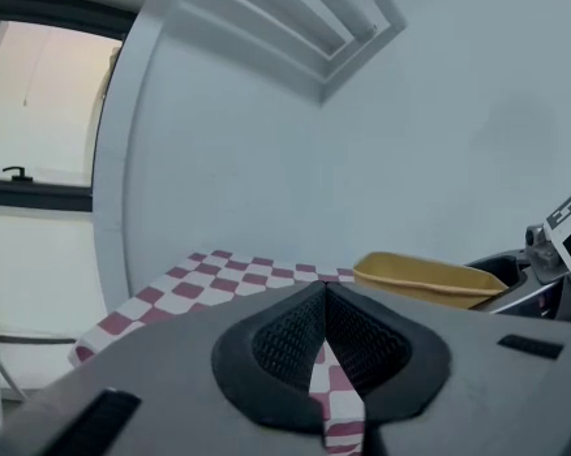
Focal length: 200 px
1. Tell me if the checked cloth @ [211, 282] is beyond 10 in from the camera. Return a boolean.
True
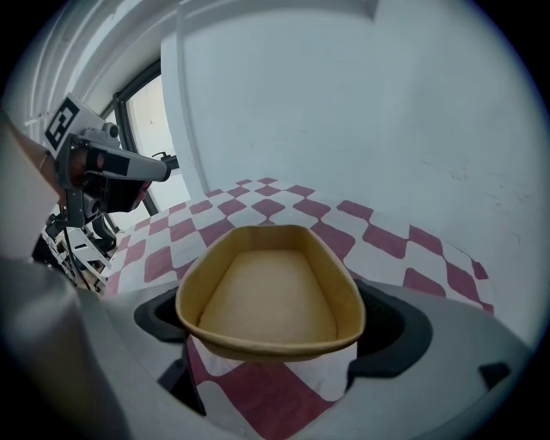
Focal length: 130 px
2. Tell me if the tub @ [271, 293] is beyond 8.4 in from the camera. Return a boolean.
False
